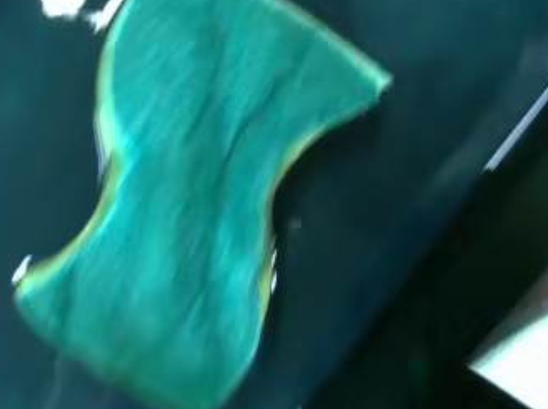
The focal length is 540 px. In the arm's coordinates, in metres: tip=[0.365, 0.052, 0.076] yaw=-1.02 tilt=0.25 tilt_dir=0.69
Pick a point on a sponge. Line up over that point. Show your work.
Sponge: pixel (195, 167)
Where the gripper would land: (199, 266)
Error right in the image ≈ -0.001 m
Error up in the image ≈ 0.027 m
Image right, in the arm's axes = (cos(yaw), sin(yaw)) = (cos(-1.02), sin(-1.02)) = (0.523, -0.852)
Image up, in the arm's axes = (-sin(yaw), cos(yaw)) = (0.852, 0.523)
Move = error right × image right + error up × image up = -0.001 × (0.523, -0.852) + 0.027 × (0.852, 0.523) = (0.022, 0.015) m
New position = tip + move = (0.365, 0.052) + (0.022, 0.015) = (0.387, 0.067) m
Distance to move = √(0.022² + 0.015²) = 0.027 m
Lined up to begin with (within 0.02 m)? 0.027 ≥ 0.02, so no
